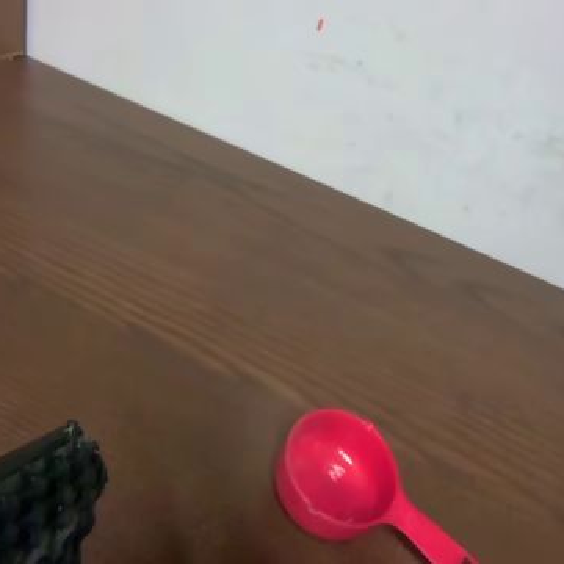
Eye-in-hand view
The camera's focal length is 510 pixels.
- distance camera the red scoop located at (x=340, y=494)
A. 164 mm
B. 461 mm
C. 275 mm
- C.
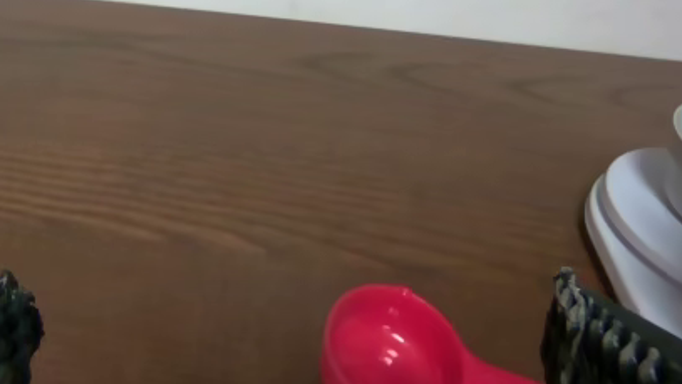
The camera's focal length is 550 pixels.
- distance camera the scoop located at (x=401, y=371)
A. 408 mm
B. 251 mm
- B.
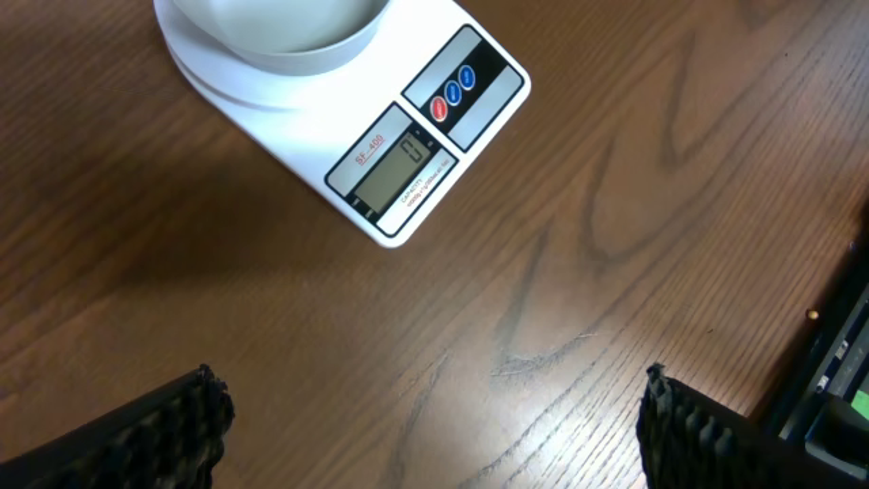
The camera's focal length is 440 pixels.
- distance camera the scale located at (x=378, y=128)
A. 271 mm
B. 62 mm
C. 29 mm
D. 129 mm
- A.
